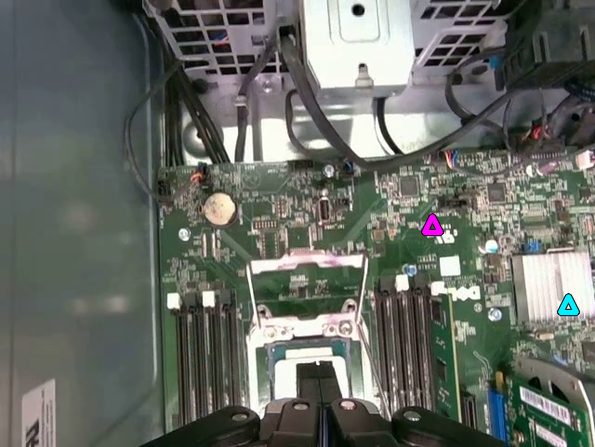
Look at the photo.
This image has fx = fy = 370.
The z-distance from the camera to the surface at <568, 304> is 23 cm.
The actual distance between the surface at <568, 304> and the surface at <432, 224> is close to 10 cm.
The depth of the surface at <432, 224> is 24 cm.
